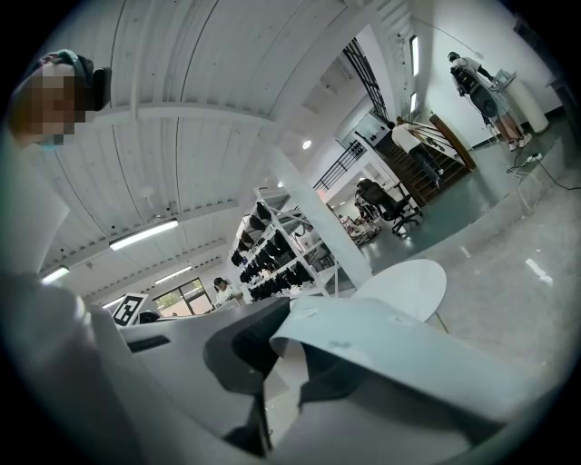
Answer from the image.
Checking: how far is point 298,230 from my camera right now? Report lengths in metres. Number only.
2.27
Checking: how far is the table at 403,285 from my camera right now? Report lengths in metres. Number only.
0.51
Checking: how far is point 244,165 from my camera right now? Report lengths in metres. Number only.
2.34
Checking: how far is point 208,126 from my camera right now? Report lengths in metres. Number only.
1.33
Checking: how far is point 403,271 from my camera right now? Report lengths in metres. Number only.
0.59
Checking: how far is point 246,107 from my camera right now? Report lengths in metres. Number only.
1.39
